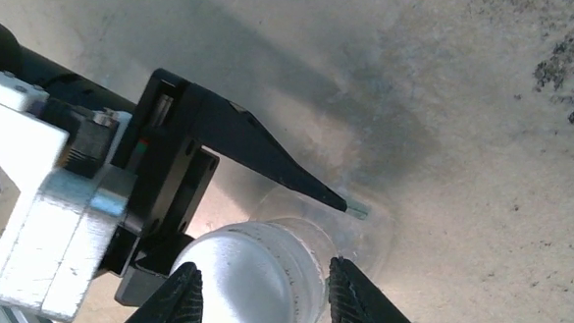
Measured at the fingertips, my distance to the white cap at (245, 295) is 0.8 cm.
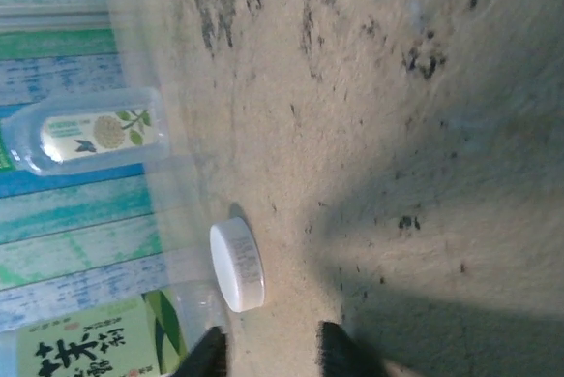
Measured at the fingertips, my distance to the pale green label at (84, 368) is 16.0 cm.
